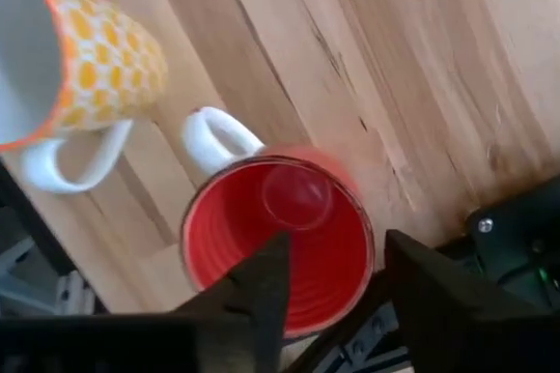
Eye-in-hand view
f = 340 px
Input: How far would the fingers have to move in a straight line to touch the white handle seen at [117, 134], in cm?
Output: 19.0 centimetres
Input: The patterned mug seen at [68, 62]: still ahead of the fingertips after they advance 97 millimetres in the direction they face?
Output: No
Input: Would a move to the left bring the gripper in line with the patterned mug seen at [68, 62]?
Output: Yes
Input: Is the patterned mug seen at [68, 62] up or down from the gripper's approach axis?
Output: Up
